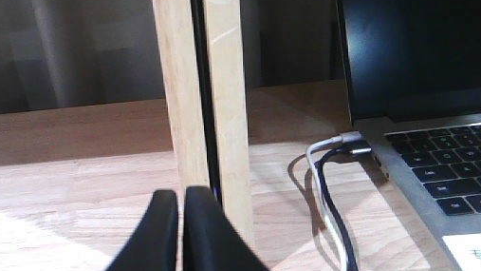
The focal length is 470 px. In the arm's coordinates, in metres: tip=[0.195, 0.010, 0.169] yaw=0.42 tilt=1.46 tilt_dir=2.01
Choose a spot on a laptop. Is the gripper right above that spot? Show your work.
Laptop: pixel (419, 19)
Spot straight below the gripper: below the image
Offset right in the image ≈ 0.219 m
Offset up in the image ≈ 0.331 m
Image right, in the arm's axes = (cos(yaw), sin(yaw)) = (cos(0.42), sin(0.42)) = (0.913, 0.408)
Image up, in the arm's axes = (-sin(yaw), cos(yaw)) = (-0.408, 0.913)
Move = offset right × image right + offset up × image up = 0.219 × (0.913, 0.408) + 0.331 × (-0.408, 0.913) = (0.065, 0.392) m
Target = tip + move = (0.195, 0.010) + (0.065, 0.392) = (0.260, 0.402) m
Length of the move = √(0.065² + 0.392²) = 0.397 m
Lined up (within 0.02 m)? 0.397 ≥ 0.02, so no
